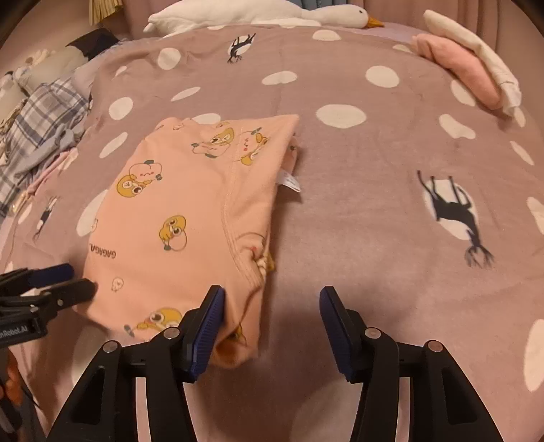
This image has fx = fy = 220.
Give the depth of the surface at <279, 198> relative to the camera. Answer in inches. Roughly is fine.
Around 7 inches
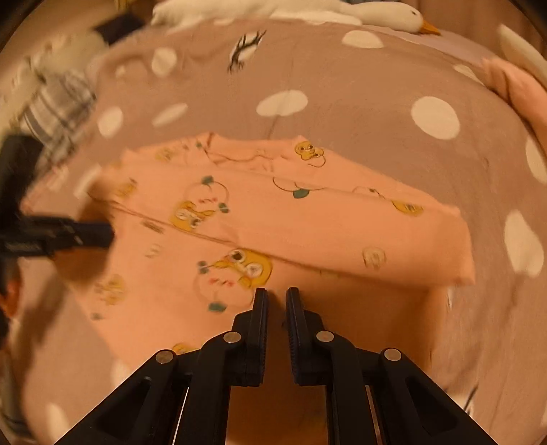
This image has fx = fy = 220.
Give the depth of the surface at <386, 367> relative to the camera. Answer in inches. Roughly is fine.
Around 2 inches
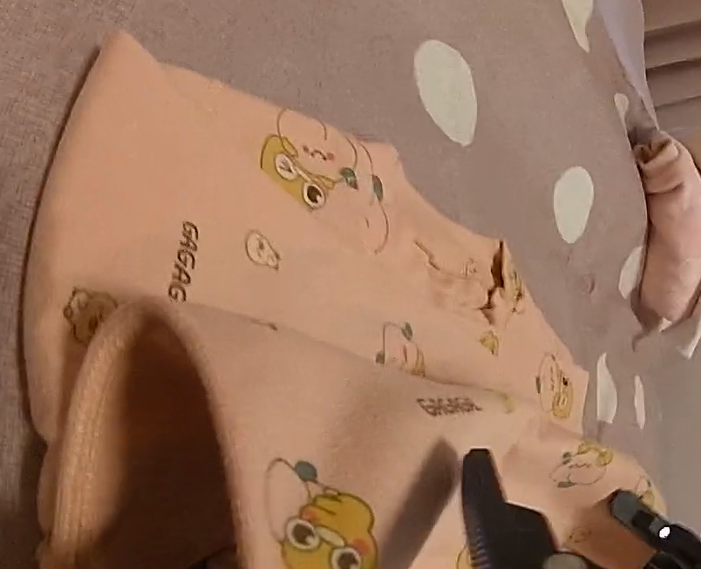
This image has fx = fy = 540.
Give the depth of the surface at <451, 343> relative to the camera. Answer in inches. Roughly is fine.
Around 9 inches
